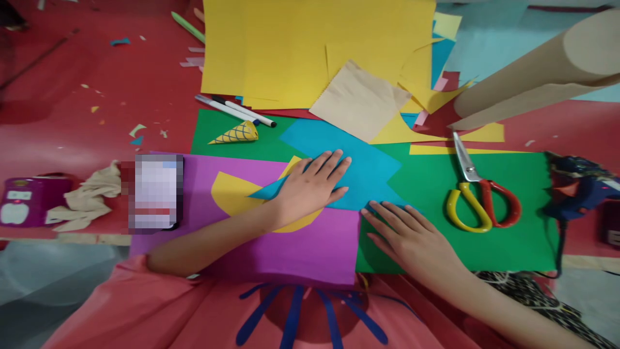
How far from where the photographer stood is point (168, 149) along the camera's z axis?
0.27 metres

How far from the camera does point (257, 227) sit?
0.647ft

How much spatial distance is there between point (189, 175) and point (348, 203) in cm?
28.3

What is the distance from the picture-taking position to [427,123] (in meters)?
0.26

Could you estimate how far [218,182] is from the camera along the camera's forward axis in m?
0.26

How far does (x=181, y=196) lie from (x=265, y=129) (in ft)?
0.72

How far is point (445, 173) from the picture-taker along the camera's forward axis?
0.867 feet

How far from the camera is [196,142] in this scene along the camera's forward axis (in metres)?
0.27

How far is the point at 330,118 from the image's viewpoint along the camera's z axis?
25.6cm

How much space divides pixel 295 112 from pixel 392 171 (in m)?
0.21

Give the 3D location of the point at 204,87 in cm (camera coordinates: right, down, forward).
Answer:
(-18.8, -20.3, 26.4)

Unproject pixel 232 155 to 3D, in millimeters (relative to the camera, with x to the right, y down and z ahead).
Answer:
(-142, -48, 269)

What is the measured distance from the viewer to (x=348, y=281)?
241 millimetres

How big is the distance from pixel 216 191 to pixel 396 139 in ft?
1.08

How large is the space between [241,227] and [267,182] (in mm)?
99

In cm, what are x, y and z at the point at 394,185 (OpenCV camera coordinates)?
(14.0, 2.3, 26.0)

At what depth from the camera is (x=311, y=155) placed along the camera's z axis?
0.26 metres

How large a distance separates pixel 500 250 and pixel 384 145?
1.936 ft
